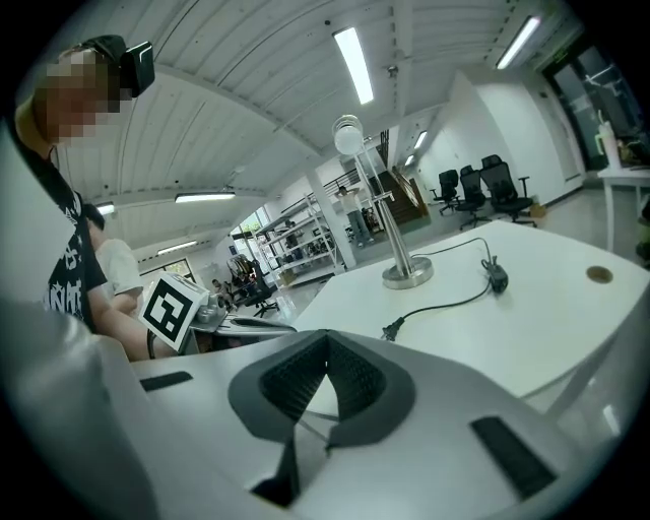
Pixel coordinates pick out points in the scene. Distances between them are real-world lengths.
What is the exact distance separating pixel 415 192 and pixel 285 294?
492.2 cm

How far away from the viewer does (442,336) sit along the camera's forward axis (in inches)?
7.36

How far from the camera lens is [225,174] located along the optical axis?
2.442m

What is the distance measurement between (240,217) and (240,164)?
2.367m

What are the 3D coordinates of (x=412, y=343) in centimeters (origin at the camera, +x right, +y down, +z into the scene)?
(13.7, 14.0, 20.7)

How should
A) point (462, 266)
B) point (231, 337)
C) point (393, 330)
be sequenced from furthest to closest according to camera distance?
point (462, 266) > point (393, 330) > point (231, 337)

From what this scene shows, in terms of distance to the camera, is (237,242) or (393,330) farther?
(237,242)

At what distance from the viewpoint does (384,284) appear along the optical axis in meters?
0.438

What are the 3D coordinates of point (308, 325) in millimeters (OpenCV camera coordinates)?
(-53, 199, 414)

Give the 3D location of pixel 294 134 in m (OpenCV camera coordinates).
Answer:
(-0.561, -2.074, 2.177)

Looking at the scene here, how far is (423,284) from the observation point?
0.344 meters

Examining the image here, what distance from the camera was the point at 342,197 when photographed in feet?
13.398

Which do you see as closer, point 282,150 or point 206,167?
point 206,167

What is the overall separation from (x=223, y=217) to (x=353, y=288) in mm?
5076

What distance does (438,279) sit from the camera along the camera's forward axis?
0.330 metres

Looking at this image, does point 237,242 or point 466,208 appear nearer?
point 466,208

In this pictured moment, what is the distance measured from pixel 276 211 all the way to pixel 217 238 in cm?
228.4

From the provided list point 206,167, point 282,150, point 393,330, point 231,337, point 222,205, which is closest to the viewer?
point 231,337

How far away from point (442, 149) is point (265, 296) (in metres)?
5.875

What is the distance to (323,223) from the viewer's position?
366.6cm

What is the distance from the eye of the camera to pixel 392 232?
1.293 feet

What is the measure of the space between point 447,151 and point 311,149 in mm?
3657

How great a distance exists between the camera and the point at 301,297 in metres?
3.043
